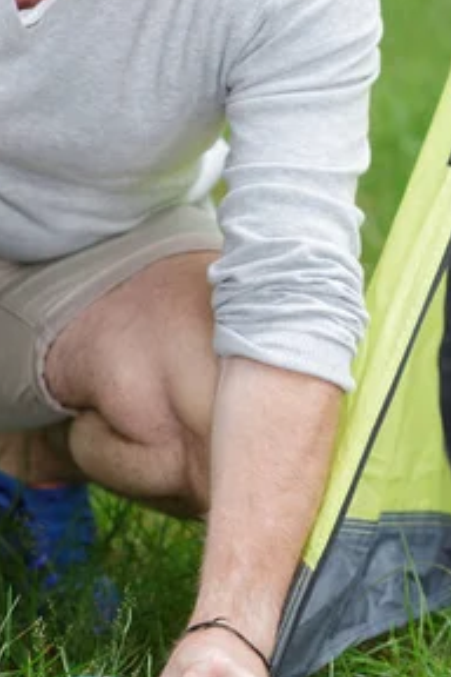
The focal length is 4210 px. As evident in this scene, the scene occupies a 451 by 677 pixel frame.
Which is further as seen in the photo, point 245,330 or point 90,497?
point 90,497

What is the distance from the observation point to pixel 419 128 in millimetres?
6994

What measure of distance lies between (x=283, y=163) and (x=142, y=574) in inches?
33.5

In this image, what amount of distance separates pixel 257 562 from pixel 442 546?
807 mm

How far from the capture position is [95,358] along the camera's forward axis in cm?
470

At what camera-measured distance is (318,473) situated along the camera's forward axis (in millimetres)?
4118

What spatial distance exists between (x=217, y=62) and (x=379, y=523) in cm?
56

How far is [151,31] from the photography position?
433 centimetres

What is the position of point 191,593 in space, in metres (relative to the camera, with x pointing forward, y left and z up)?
(4.84, 0.04, -0.29)

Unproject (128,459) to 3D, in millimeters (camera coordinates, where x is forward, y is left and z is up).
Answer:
(4697, 109, -135)

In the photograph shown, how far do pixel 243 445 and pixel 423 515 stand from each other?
0.69 metres

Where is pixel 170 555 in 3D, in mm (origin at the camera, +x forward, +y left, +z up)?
(4987, 65, -257)

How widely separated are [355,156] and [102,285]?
0.57m

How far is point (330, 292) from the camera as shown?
4.16 meters

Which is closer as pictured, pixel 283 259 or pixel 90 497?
pixel 283 259

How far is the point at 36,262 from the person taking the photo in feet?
15.9

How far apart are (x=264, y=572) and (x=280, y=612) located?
0.21 feet

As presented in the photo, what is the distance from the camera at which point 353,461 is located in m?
4.18

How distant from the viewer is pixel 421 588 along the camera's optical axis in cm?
449

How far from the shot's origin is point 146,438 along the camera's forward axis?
4.62 meters
